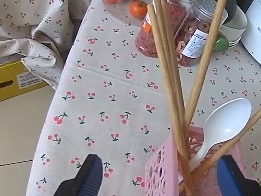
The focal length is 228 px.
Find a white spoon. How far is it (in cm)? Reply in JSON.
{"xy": [223, 121], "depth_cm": 20.3}
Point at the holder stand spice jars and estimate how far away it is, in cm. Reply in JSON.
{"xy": [190, 18], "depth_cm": 33.9}
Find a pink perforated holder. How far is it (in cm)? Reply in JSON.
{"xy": [169, 186], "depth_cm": 17.7}
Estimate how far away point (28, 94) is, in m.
0.597
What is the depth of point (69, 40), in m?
0.538
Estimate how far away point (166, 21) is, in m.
0.148
